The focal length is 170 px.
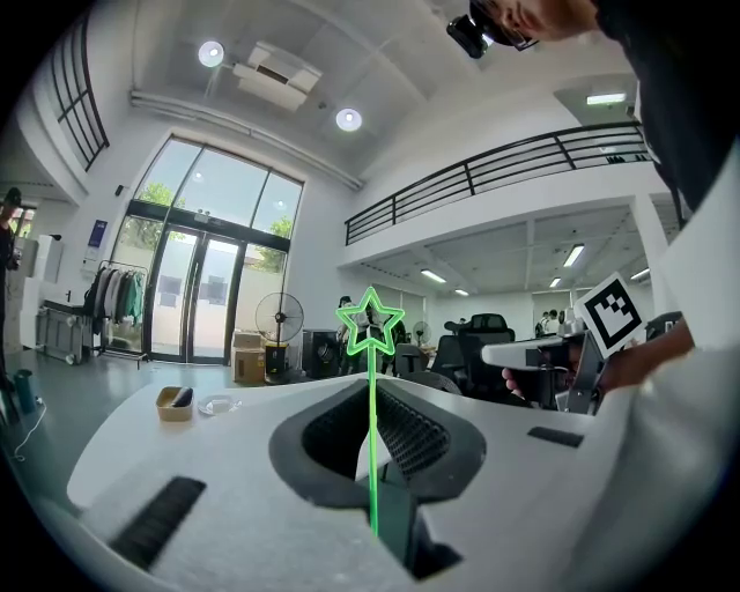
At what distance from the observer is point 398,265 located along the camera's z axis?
4.89m

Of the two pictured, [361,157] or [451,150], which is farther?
[361,157]

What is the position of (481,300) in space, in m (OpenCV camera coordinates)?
(4.719, 0.249, 6.657)

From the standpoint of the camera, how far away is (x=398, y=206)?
11.691 ft

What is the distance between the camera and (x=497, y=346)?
0.21 meters

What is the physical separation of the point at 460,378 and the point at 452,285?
5.58 metres

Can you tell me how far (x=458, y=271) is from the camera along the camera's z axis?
16.046 feet

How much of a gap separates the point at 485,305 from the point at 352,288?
18.468ft

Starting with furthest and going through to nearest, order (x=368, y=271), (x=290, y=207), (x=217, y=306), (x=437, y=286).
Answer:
(x=437, y=286), (x=368, y=271), (x=290, y=207), (x=217, y=306)

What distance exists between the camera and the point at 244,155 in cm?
295.4

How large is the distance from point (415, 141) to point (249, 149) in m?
3.97

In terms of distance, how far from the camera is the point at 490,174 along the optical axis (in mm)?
2264

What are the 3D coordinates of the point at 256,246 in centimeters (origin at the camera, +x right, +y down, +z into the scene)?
(-247.7, -103.1, 333.0)

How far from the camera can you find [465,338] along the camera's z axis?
147.7 centimetres

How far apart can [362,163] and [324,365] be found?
18.260 feet

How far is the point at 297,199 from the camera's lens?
161.49 inches

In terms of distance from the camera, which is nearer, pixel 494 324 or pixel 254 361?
pixel 494 324

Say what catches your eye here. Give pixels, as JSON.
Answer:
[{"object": "stick", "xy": [372, 429]}]
